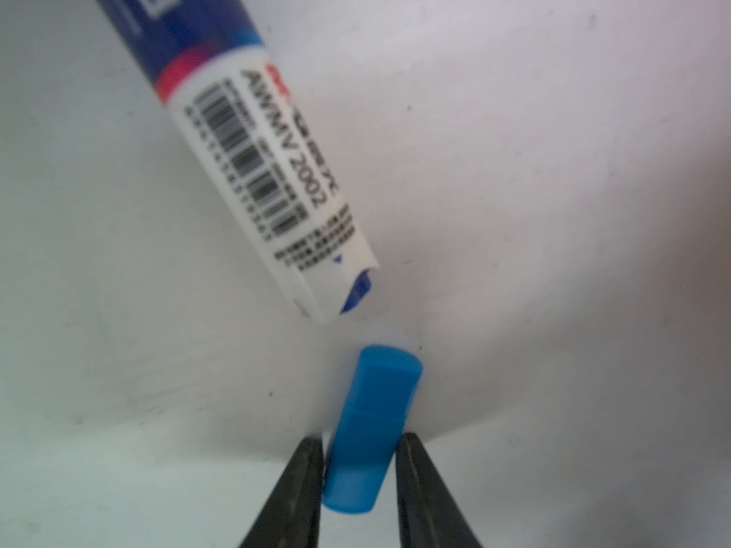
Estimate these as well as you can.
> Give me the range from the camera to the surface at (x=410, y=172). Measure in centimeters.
Roughly 6 centimeters.
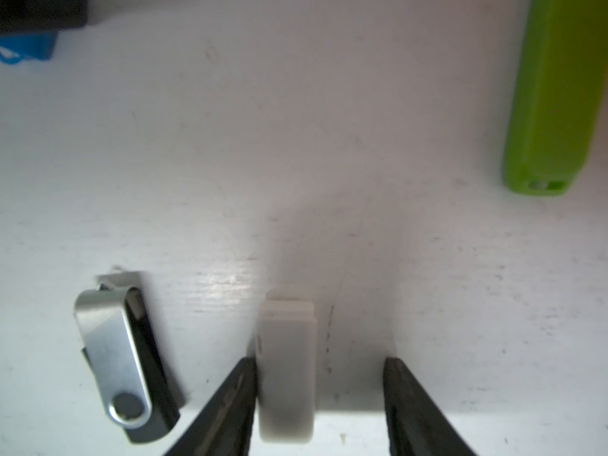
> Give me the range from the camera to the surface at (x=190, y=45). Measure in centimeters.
Roughly 8 centimeters.
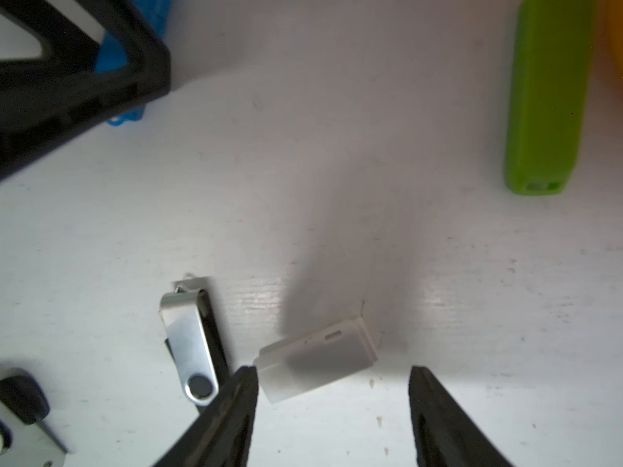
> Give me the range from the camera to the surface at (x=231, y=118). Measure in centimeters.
Roughly 10 centimeters.
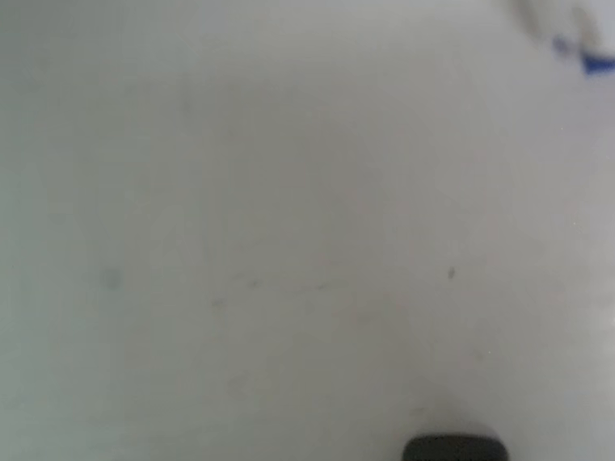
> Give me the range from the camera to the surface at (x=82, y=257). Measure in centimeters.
Roughly 10 centimeters.
